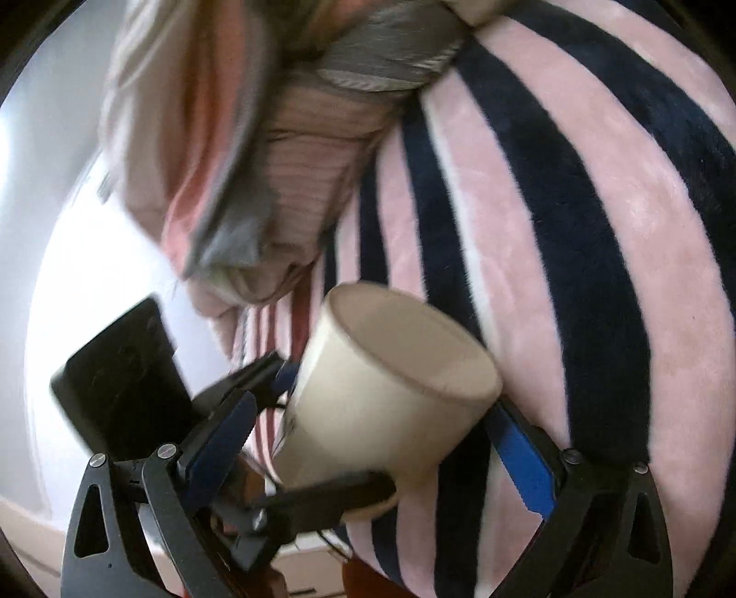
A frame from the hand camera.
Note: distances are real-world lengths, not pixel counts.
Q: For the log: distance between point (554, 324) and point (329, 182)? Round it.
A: Approx. 23cm
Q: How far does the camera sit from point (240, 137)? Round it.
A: Approx. 20cm
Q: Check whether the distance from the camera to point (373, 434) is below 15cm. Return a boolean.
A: True
